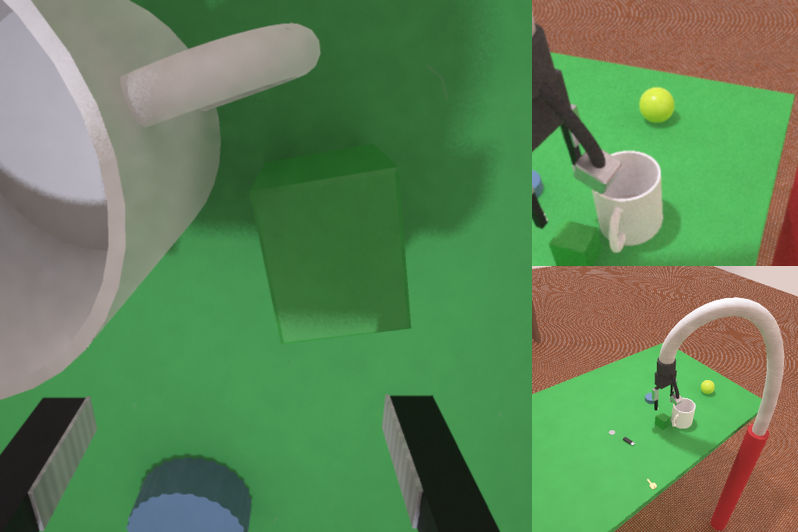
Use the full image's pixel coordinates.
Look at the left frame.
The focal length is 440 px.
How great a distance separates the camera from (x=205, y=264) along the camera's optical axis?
0.18 meters

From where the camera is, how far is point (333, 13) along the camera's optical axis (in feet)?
0.46

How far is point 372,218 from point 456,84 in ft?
0.22

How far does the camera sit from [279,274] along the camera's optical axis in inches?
4.81

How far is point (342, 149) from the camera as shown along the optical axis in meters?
0.15

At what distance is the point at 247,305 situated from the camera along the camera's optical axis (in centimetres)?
18.2

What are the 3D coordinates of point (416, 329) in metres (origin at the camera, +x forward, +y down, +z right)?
(0.179, 0.026, 0.062)

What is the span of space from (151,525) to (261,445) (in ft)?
0.20

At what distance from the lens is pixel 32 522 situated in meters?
0.08

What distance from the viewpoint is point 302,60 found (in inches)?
3.39

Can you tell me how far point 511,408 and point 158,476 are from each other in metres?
0.16

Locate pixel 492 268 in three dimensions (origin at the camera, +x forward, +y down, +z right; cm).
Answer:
(16.6, 0.1, 8.7)

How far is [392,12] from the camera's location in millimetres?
137

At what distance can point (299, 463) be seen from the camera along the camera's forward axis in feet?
0.69

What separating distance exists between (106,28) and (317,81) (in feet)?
0.26

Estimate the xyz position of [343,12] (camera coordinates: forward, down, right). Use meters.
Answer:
(0.139, -0.080, 0.025)
